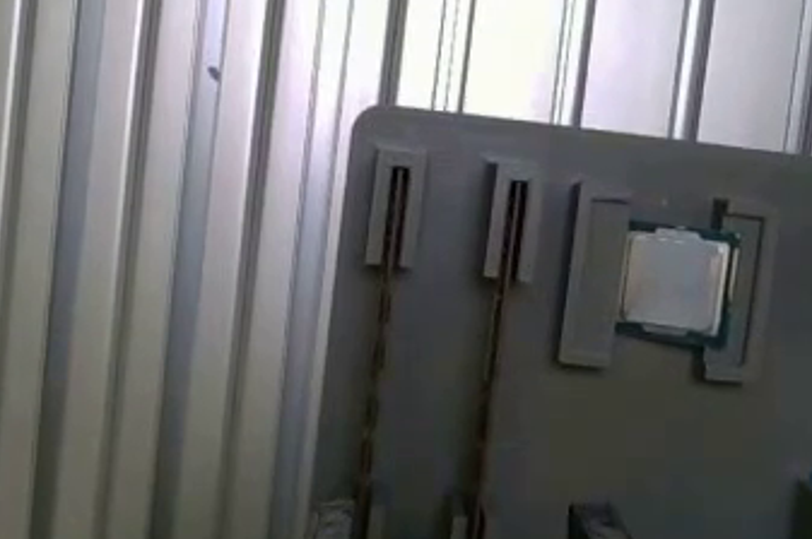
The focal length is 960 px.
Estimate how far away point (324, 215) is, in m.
0.311
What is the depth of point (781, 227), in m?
0.306
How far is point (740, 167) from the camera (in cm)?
30.5
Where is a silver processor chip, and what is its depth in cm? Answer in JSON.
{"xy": [675, 268], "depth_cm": 29.8}
